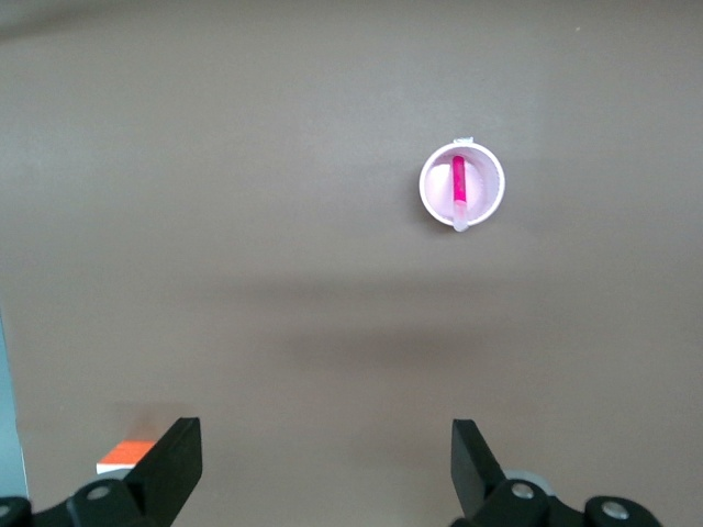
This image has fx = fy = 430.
Prompt: How far must the jaws travel forward to reach the level of the pink marker?
Response: 295 mm

Prompt: Seen from my wrist camera, is the pink marker above or below my line, and how far?
Response: 89 mm up

Prompt: Lateral offset, tool tip to the pink marker?
Response: 121 mm right

